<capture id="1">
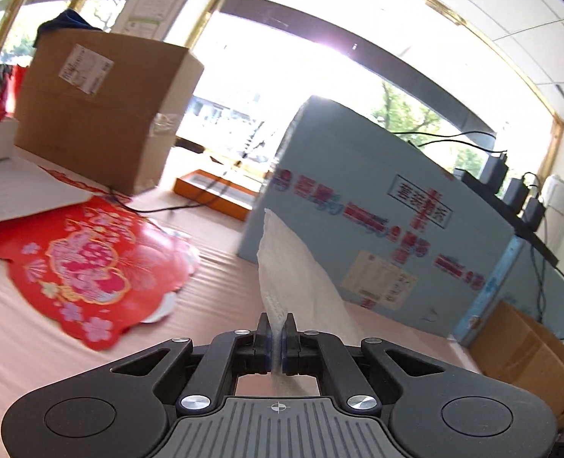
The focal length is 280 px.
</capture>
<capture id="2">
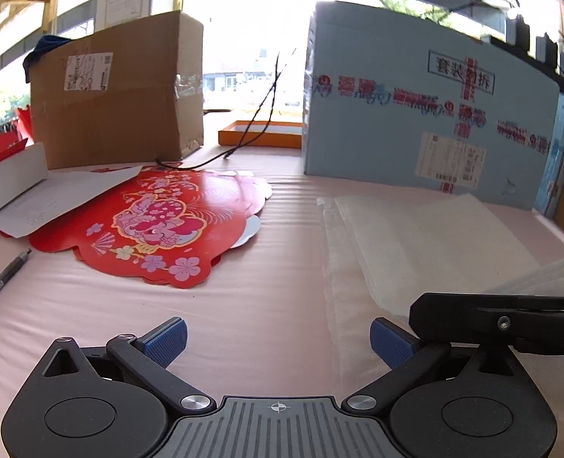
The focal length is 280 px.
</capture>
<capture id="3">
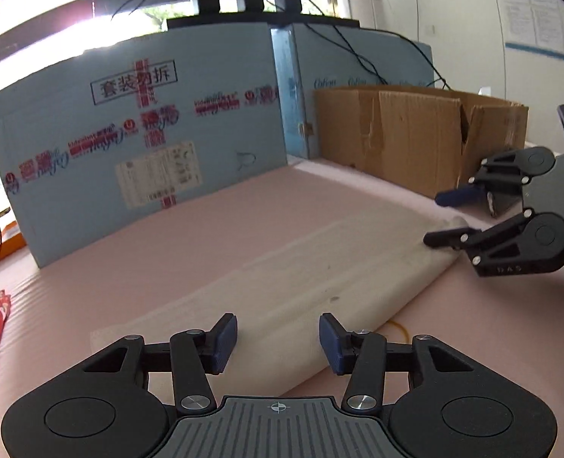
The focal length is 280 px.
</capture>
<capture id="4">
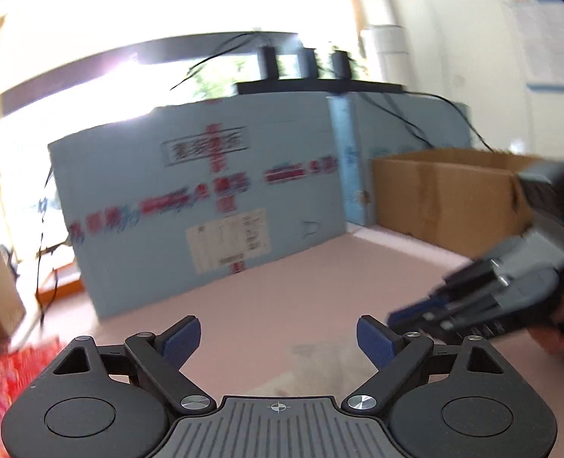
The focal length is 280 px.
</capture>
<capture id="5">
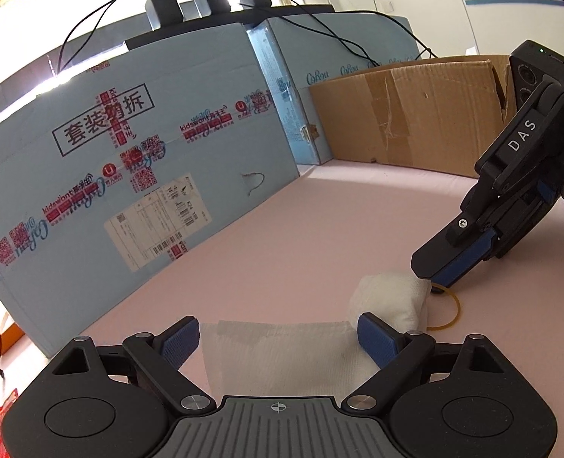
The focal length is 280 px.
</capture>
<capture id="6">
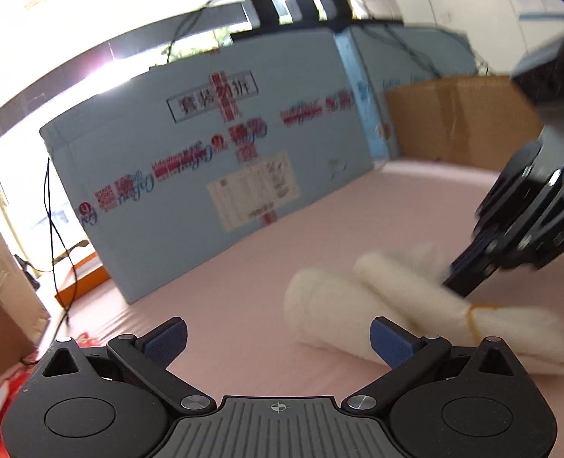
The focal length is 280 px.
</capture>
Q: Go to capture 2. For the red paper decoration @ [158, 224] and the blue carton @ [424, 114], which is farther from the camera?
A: The blue carton.
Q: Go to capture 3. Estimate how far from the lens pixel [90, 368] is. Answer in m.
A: 0.065 m.
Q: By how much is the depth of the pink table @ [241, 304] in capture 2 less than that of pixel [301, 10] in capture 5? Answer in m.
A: 0.220 m.
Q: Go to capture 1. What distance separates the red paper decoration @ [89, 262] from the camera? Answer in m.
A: 0.248 m.
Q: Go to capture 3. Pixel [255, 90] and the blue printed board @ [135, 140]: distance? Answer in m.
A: 0.209 m.
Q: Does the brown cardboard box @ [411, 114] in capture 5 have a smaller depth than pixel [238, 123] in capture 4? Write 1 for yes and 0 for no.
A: 1
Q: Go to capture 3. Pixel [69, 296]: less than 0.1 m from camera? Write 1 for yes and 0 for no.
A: 0
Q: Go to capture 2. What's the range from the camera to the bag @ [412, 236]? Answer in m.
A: 0.271 m.
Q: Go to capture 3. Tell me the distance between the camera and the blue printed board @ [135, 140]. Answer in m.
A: 0.355 m.
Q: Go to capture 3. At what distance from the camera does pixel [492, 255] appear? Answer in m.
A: 0.171 m.
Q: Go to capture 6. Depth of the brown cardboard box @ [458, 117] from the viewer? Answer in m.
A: 0.345 m.
